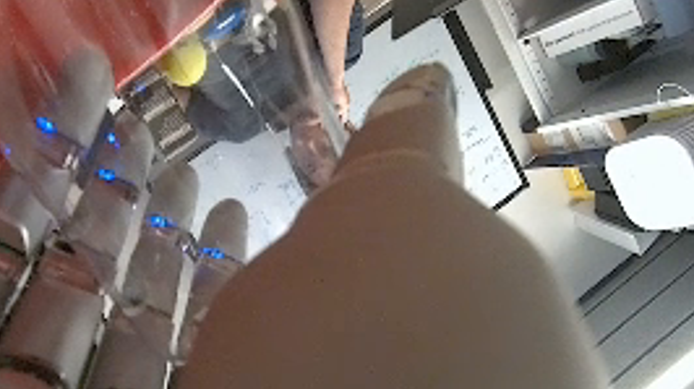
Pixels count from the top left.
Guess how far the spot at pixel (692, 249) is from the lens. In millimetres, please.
It's 2759 mm away.
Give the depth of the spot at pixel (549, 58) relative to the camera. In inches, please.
The spot at pixel (549, 58) sits about 97.3 in away.
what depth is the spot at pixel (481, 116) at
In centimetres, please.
It's 229.7 cm away.
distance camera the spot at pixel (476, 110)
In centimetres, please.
Somewhere near 228.7 cm.
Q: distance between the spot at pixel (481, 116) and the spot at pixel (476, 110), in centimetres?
About 2.8 cm, straight-line.
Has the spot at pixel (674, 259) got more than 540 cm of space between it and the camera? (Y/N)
N
